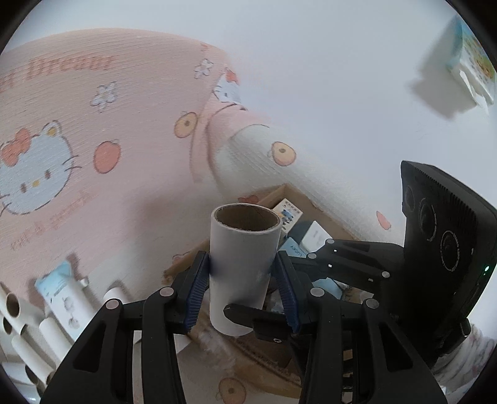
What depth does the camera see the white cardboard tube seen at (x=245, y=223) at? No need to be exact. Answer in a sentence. The distance from the camera to the white cardboard tube seen at (x=245, y=223) is 5 in.
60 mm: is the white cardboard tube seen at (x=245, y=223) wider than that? No
